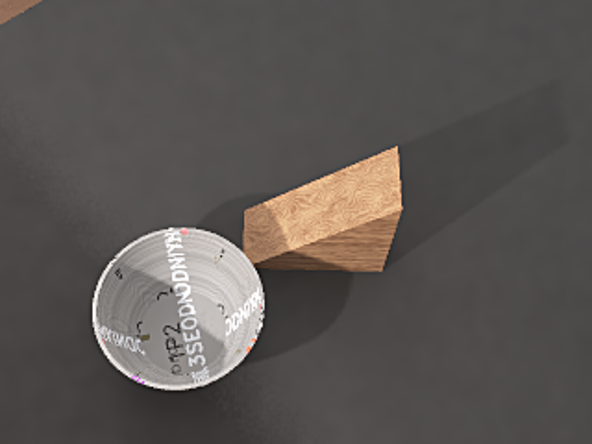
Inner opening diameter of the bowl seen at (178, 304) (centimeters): 12.4
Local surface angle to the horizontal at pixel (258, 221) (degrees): 43
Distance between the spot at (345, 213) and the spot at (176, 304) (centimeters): 16.0
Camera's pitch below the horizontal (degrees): 63
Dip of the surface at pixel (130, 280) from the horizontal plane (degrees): 65
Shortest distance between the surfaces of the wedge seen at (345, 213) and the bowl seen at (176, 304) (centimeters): 3.3
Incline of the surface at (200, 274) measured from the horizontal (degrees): 62
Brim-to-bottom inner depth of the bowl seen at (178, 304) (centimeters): 5.8
